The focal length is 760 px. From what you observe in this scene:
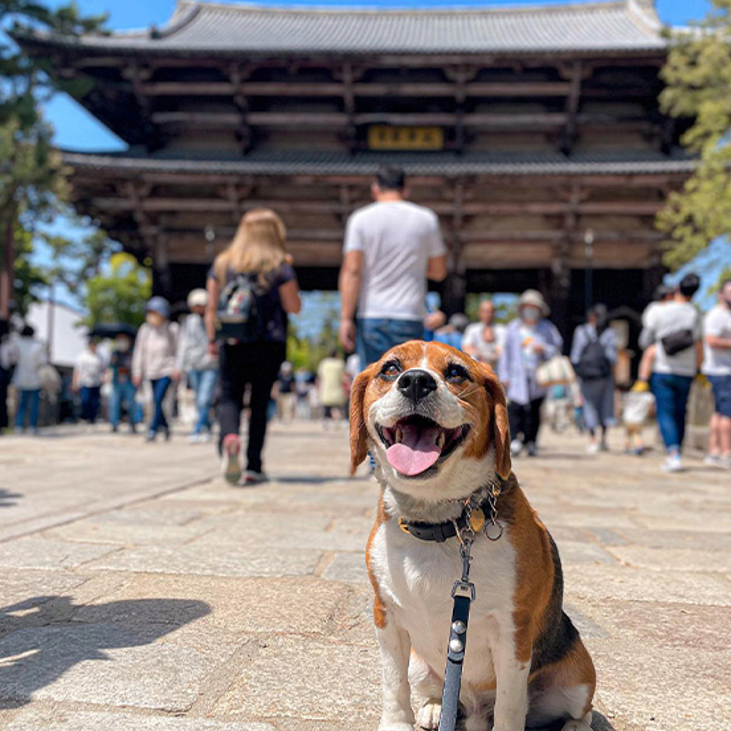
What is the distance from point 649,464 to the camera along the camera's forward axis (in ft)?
25.3

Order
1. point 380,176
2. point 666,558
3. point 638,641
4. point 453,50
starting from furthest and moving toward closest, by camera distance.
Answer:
point 453,50 → point 380,176 → point 666,558 → point 638,641

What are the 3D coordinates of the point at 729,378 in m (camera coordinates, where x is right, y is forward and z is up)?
(3.26, 6.76, -0.11)

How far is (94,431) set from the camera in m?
12.9

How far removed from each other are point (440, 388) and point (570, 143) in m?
15.9

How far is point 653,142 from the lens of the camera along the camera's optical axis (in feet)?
54.0

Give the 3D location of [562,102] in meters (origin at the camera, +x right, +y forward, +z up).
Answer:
(4.30, 16.53, 5.75)

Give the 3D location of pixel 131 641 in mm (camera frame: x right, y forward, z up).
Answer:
(-614, 2001, -726)

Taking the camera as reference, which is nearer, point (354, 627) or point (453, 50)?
point (354, 627)

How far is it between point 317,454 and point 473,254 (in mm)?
9609

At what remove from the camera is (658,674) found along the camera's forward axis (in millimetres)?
1874

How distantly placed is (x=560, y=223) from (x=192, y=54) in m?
8.41

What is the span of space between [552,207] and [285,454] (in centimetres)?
980

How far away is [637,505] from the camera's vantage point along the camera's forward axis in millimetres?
4764

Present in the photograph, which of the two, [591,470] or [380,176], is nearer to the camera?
[380,176]

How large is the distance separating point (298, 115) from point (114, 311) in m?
21.2

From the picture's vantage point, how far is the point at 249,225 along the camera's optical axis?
5.15 metres

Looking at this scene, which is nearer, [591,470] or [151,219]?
[591,470]

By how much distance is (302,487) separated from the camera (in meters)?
5.25

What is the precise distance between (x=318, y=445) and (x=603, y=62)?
34.2 feet

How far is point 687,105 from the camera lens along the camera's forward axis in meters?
12.8

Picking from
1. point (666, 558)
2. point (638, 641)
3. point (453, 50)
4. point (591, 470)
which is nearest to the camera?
point (638, 641)

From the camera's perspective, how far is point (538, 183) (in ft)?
50.3
